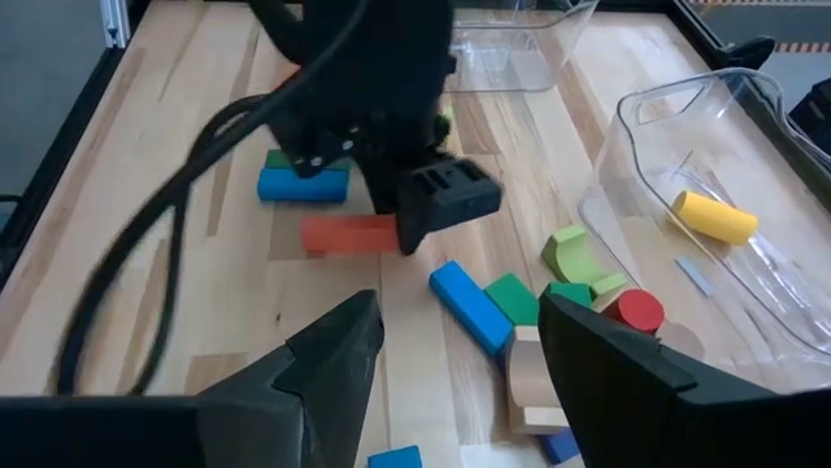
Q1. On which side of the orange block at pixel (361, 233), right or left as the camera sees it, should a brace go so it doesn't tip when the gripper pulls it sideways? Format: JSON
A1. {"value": "right"}

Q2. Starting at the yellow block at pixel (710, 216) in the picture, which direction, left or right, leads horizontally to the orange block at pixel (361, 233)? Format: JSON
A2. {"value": "left"}

